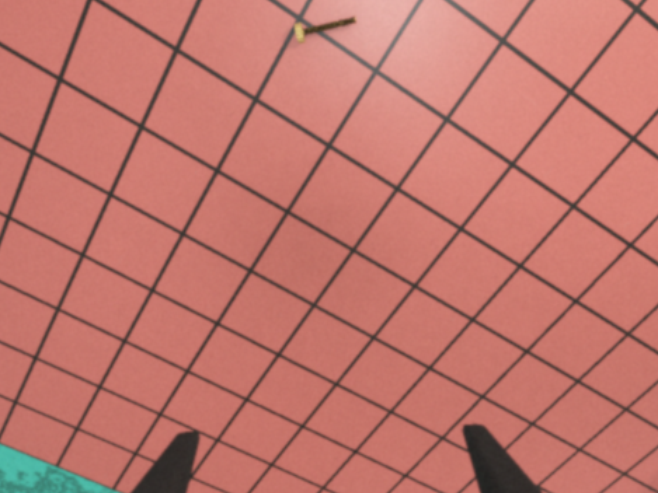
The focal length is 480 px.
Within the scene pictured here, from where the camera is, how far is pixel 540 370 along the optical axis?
16.44 inches

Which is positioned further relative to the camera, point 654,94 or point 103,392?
point 103,392

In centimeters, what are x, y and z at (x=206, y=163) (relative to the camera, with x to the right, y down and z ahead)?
(-8.9, -6.1, 34.8)

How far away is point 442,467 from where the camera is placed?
18.43 inches

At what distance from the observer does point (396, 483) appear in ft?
1.571

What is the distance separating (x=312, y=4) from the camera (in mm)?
304

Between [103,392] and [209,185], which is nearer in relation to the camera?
[209,185]

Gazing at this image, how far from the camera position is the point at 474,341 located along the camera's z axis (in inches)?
16.00

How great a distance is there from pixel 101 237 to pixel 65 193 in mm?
41

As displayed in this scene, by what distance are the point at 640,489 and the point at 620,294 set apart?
0.237 m

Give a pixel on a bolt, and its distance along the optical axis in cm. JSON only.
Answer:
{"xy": [320, 27], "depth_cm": 30.3}

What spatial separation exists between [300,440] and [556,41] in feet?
1.297

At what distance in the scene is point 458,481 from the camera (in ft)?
1.560

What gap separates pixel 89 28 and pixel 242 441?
37.0 cm

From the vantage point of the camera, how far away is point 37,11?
310 millimetres

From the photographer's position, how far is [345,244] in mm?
372

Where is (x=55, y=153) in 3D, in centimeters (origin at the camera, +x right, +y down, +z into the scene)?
(-19.9, -6.8, 34.8)

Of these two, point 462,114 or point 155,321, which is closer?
point 462,114
